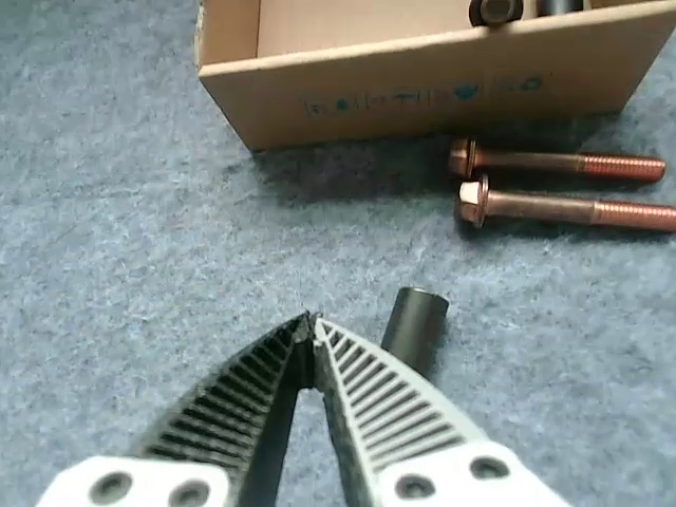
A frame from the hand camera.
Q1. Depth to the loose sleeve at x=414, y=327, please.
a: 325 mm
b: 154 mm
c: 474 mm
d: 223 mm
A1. b

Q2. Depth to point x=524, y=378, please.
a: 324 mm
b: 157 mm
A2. b

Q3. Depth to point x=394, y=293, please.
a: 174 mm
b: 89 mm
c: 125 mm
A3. a

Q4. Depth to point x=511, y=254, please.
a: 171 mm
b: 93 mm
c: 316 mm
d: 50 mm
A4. a

